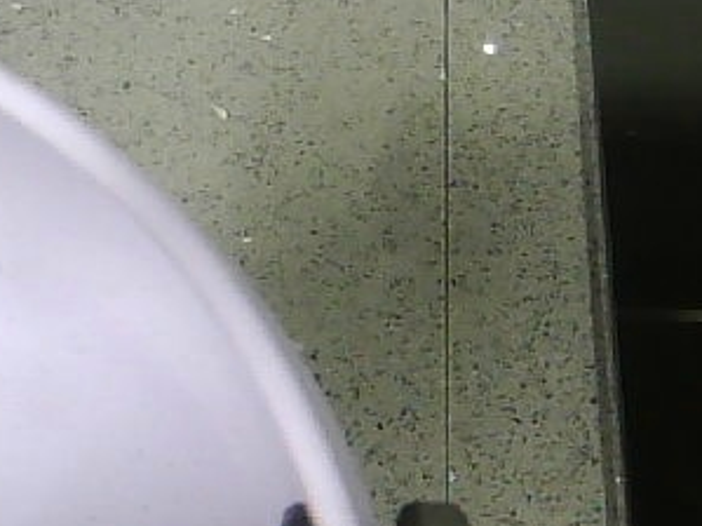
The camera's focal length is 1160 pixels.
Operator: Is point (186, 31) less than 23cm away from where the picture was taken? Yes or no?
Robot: no
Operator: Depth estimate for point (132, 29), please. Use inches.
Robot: 19.6
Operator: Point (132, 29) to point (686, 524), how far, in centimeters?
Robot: 29.9
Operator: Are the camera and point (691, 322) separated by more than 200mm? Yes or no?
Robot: yes
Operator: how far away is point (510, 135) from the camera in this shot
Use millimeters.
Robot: 469
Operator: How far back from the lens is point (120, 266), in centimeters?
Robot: 14.1
